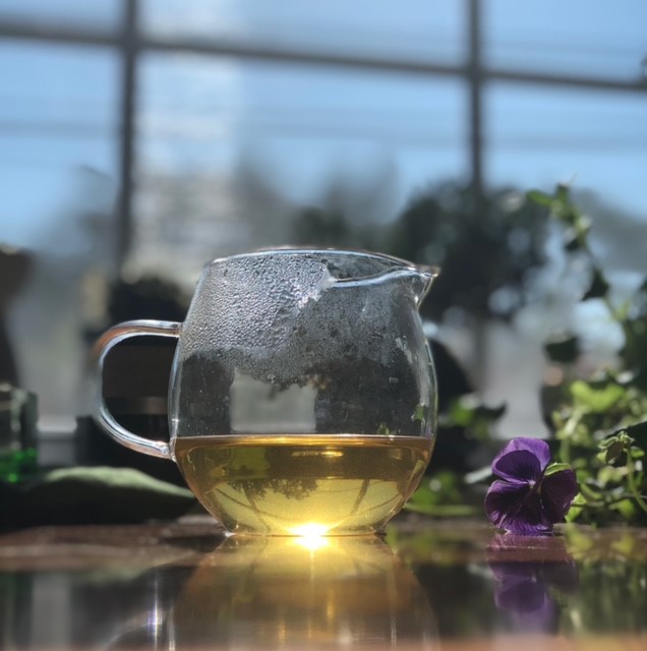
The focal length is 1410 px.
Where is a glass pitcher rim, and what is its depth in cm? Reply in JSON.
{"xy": [327, 252], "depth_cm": 46.4}
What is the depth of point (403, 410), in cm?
45.0
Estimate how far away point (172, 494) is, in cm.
53.8
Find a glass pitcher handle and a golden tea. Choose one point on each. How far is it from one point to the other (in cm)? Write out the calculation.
Glass pitcher handle: pixel (102, 404), depth ~ 49.2 cm
Golden tea: pixel (303, 479), depth ~ 43.7 cm
Offset across the image ~ 7.4 cm
Depth offset = 49.2 - 43.7 = 5.5 cm
Straight-line distance = sqrt(offset across the image**2 + depth offset**2) = sqrt(7.4**2 + 5.5**2) = 9.2 cm
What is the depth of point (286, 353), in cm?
44.6
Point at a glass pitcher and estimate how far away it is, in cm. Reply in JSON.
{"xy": [297, 390], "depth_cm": 44.7}
